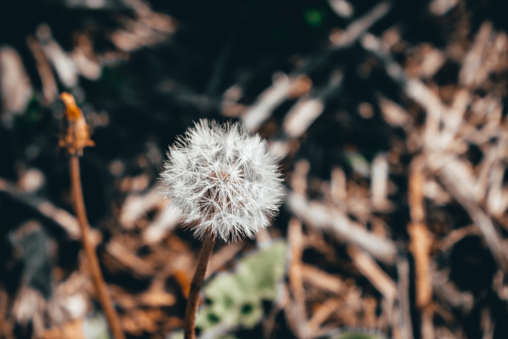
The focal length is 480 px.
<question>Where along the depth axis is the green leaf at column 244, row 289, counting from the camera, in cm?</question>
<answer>about 20.1 cm</answer>
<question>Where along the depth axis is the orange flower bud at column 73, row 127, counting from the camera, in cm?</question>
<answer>about 15.4 cm</answer>
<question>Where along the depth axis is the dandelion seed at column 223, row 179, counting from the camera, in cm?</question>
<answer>about 13.7 cm</answer>
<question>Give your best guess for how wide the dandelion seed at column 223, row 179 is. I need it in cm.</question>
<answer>about 3.7 cm</answer>
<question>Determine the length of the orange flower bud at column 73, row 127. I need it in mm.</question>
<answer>about 21 mm</answer>
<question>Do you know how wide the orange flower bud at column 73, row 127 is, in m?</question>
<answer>about 0.009 m</answer>
